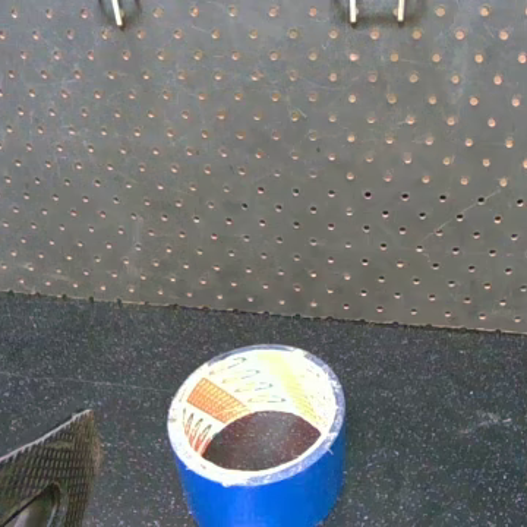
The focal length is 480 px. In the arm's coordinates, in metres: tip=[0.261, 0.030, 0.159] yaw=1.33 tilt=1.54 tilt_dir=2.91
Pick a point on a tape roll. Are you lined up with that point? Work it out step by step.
Tape roll: pixel (258, 403)
Where the gripper would land if lowered vertically: below the image
Gap right in the image ≈ -0.045 m
Gap up in the image ≈ 0.143 m
Image right, in the arm's axes = (cos(yaw), sin(yaw)) = (cos(1.33), sin(1.33)) = (0.238, 0.971)
Image up, in the arm's axes = (-sin(yaw), cos(yaw)) = (-0.971, 0.238)
Move = gap right × image right + gap up × image up = -0.045 × (0.238, 0.971) + 0.143 × (-0.971, 0.238) = (-0.150, -0.010) m
Target = tip + move = (0.261, 0.030) + (-0.150, -0.010) = (0.111, 0.020) m
Distance to move = √((-0.150)² + (-0.010)²) = 0.150 m
Lined up (within 0.02 m)? 0.150 ≥ 0.02, so no
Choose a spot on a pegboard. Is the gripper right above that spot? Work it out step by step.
Pegboard: pixel (501, 166)
Where the gripper would land if lowered vertically: below the image
Gap right in the image ≈ 0.108 m
Gap up in the image ≈ 0.235 m
Image right, in the arm's axes = (cos(yaw), sin(yaw)) = (cos(1.33), sin(1.33)) = (0.238, 0.971)
Image up, in the arm's axes = (-sin(yaw), cos(yaw)) = (-0.971, 0.238)
Move = gap right × image right + gap up × image up = 0.108 × (0.238, 0.971) + 0.235 × (-0.971, 0.238) = (-0.202, 0.161) m
Target = tip + move = (0.261, 0.030) + (-0.202, 0.161) = (0.059, 0.191) m
Distance to move = √((-0.202)² + 0.161²) = 0.258 m
Lined up (within 0.02 m)? 0.258 ≥ 0.02, so no
